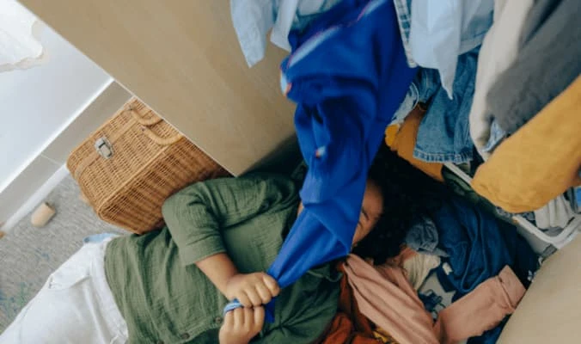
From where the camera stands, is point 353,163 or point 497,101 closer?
point 497,101

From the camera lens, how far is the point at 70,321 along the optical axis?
0.98 metres

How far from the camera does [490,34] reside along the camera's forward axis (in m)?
0.42

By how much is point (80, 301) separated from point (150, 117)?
46 centimetres

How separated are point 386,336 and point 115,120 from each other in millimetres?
847

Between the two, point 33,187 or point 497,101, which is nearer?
point 497,101

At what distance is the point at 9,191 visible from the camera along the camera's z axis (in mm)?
1411

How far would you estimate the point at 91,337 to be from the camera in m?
1.00

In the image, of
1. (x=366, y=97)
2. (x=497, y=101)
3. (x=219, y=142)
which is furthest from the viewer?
(x=219, y=142)

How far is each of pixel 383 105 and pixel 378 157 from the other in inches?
15.2

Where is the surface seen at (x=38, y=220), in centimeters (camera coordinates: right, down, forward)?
(-82, 16, 139)

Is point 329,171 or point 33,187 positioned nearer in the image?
point 329,171

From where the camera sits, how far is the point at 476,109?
1.43 ft

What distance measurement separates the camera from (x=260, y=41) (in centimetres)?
58

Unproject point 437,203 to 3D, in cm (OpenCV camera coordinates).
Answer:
(35, 7, 101)

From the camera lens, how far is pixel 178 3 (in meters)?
0.61

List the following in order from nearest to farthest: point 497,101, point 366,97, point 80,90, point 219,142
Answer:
1. point 497,101
2. point 366,97
3. point 219,142
4. point 80,90

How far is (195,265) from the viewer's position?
0.99 meters

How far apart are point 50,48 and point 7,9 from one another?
1.02 ft

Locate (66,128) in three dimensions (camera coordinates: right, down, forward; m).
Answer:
(-0.74, -0.14, 1.42)

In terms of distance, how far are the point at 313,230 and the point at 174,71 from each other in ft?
1.24

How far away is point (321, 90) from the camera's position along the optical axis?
553mm

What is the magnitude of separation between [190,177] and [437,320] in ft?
2.23
